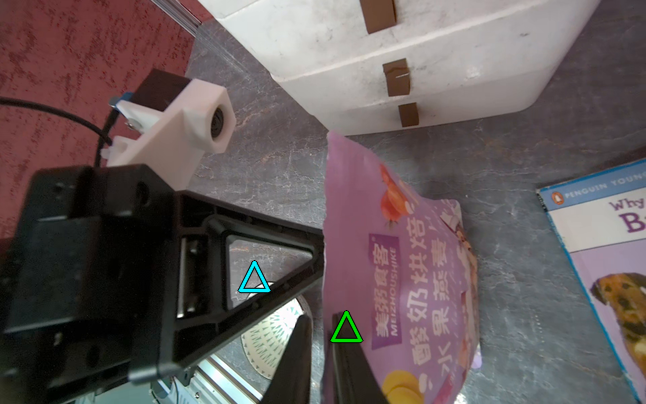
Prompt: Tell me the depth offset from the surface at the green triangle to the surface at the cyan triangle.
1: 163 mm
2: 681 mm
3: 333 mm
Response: 3

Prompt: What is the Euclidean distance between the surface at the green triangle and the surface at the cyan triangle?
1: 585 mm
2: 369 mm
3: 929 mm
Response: 2

